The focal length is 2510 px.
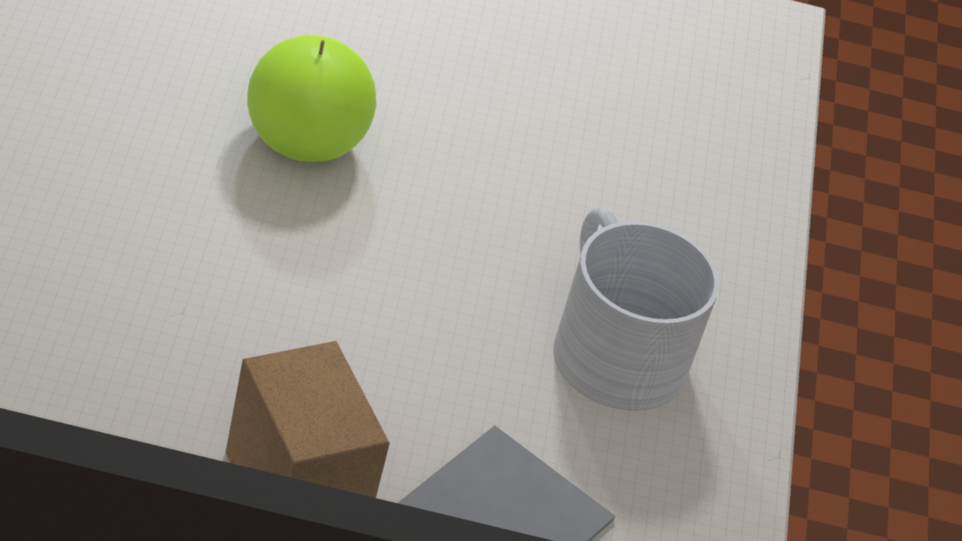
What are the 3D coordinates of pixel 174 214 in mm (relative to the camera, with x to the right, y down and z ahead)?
(-193, -35, 1576)

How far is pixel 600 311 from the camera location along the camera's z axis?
4.879ft

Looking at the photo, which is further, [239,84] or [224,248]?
[239,84]

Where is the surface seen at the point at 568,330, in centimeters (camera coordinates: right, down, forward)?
(5.3, 3.6, 152.4)

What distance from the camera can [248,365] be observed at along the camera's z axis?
4.547 feet

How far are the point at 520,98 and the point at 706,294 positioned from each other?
25.9 centimetres

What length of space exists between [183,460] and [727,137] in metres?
0.788

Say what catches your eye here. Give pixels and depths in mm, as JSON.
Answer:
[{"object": "mug", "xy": [642, 285], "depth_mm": 1570}]

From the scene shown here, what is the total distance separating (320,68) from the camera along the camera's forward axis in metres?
1.585

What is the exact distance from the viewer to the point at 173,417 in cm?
145.7

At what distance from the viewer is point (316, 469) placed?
1.356 metres

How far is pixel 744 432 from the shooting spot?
1.537m

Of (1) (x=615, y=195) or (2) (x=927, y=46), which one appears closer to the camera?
(1) (x=615, y=195)

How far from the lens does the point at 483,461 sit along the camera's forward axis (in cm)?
147.4

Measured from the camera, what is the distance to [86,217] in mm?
1559

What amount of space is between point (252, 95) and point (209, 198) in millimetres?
72

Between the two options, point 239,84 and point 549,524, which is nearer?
point 549,524

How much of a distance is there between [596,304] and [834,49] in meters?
1.432
